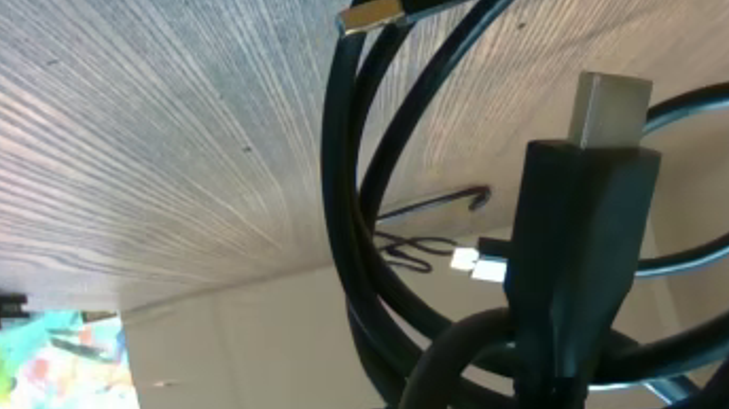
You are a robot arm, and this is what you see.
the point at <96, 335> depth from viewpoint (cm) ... 239.2
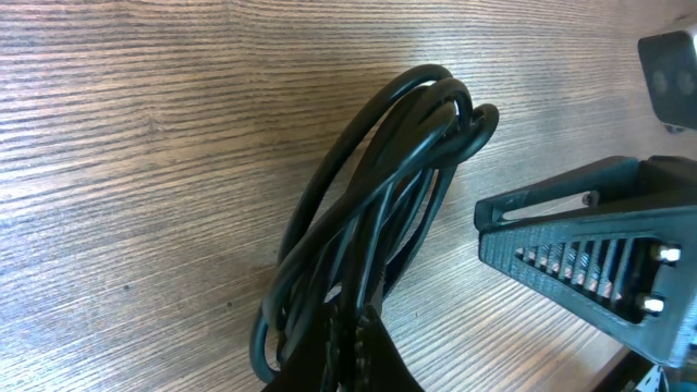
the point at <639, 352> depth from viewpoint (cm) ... 13.9
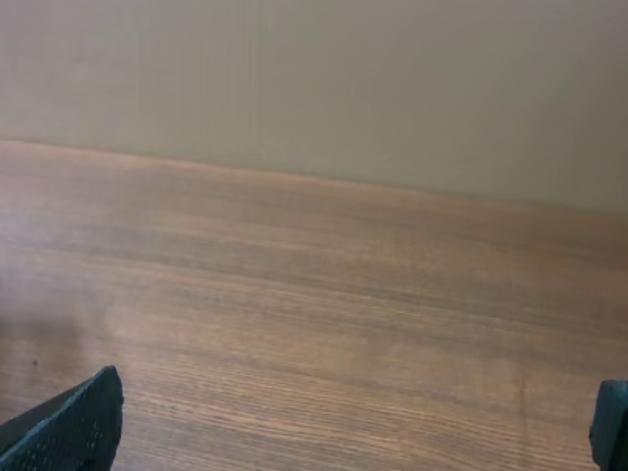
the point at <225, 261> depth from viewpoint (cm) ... 46.6
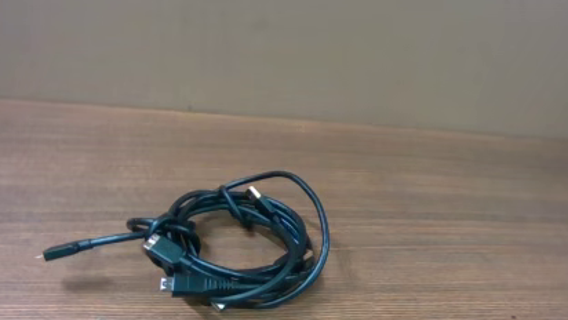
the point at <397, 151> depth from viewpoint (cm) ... 57.5
